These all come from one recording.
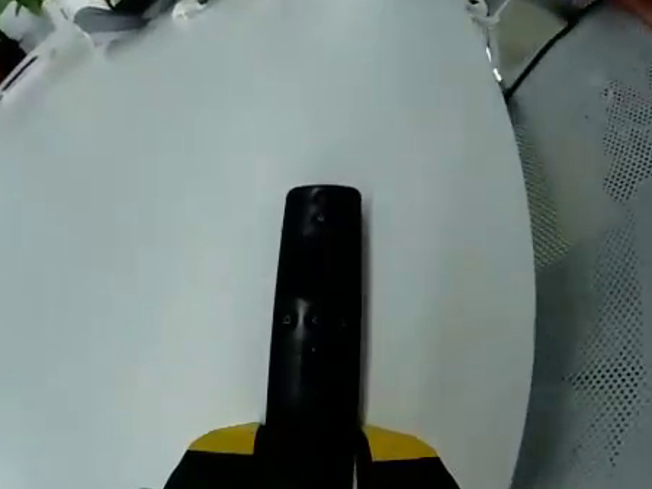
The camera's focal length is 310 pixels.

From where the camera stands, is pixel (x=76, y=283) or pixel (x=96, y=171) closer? pixel (x=76, y=283)
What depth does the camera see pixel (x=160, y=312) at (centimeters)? 13.6 centimetres
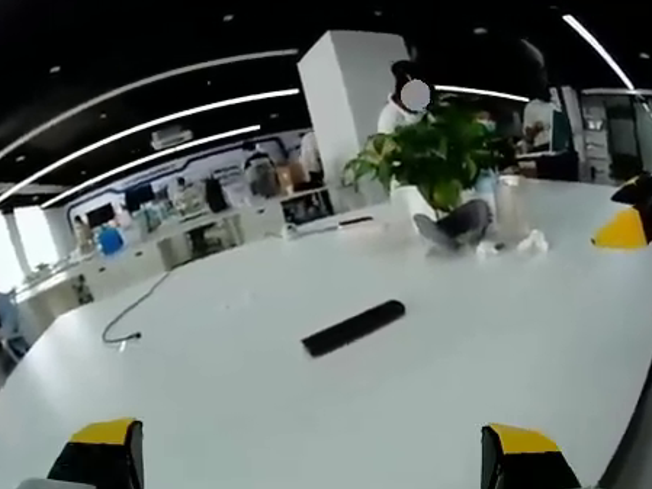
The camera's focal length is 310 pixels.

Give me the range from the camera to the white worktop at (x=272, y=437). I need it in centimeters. 24.1 centimetres
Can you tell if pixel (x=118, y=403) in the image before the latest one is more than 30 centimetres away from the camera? no
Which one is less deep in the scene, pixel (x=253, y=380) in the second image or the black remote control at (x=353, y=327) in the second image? pixel (x=253, y=380) in the second image
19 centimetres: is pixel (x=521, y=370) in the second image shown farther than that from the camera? yes
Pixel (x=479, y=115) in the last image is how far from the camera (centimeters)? 61.2 centimetres
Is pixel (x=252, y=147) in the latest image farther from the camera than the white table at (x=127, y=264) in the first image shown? yes
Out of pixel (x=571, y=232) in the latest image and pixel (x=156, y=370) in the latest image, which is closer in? pixel (x=156, y=370) in the latest image
